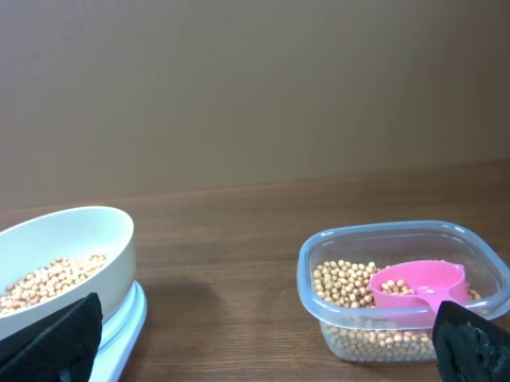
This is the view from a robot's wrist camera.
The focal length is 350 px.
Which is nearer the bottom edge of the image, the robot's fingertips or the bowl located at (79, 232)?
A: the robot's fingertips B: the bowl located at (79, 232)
A: the robot's fingertips
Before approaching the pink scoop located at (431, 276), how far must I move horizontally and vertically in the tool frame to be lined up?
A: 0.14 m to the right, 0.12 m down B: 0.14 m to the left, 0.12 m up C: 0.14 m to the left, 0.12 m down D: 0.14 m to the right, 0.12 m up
A: 0.14 m to the right, 0.12 m down
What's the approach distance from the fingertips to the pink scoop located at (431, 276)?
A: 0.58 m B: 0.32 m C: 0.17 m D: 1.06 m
C: 0.17 m
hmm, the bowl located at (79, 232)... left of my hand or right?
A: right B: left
B: left
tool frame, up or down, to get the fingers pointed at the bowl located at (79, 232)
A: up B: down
B: down
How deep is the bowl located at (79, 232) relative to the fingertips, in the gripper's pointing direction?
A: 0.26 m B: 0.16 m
A: 0.26 m
